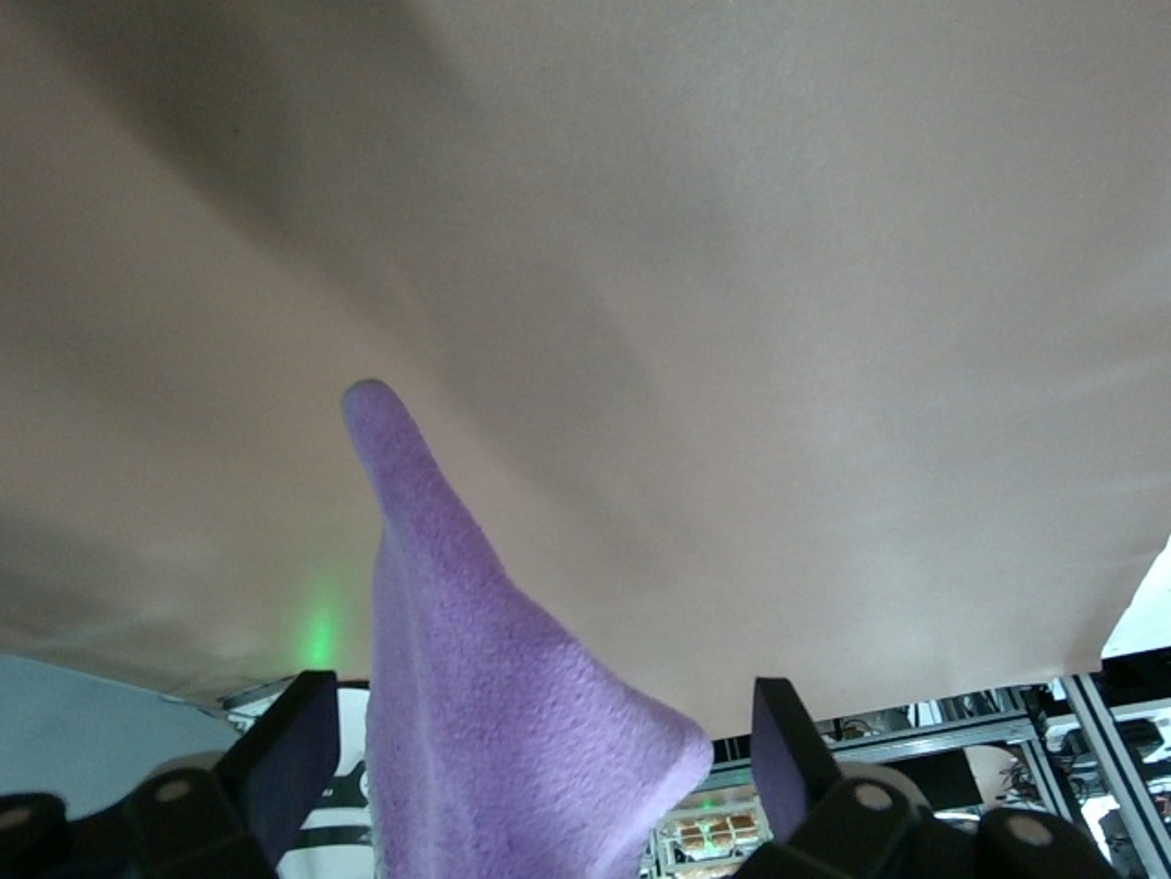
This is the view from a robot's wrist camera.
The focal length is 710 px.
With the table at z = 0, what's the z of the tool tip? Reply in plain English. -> The fingertips are 10.0 in off the table.
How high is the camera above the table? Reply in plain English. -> The camera is 11.7 in above the table.
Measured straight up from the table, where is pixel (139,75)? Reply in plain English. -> Pixel (139,75) is 0.0 in above the table.
